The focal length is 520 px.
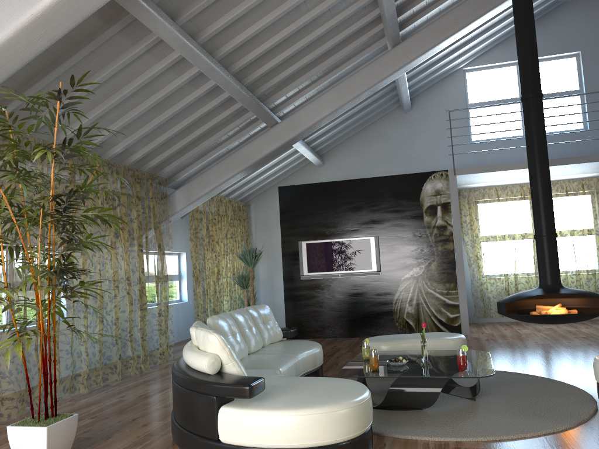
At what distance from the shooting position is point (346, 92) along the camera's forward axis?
7118 mm

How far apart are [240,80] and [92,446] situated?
14.1 ft

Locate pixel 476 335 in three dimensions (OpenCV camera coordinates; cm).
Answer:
(271, 170, 795)

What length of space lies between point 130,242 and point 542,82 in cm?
864

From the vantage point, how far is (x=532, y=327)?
8.46 m

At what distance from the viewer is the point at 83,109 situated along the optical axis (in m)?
5.25

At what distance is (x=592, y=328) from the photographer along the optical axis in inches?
315

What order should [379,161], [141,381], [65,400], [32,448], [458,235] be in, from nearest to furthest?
1. [32,448]
2. [65,400]
3. [141,381]
4. [458,235]
5. [379,161]

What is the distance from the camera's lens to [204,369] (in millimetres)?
3263

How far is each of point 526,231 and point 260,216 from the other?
23.1 feet

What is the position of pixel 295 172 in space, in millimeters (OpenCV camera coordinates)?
(-78, -1063, 10650)

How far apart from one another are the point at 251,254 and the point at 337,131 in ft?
11.6

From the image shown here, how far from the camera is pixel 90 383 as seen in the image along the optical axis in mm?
8511

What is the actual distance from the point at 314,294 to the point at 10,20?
632cm

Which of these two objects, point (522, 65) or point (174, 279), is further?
point (174, 279)

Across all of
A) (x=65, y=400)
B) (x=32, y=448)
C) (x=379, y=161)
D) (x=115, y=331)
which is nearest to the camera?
(x=32, y=448)

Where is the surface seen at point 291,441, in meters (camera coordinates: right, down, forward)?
(-0.04, 1.19, 2.85)

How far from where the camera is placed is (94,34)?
4368 mm

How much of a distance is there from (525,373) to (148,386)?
389 cm

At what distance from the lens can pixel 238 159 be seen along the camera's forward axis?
7.45 meters

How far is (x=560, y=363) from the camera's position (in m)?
5.49

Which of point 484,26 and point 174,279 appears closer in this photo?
point 484,26

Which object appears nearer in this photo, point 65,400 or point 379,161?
point 65,400
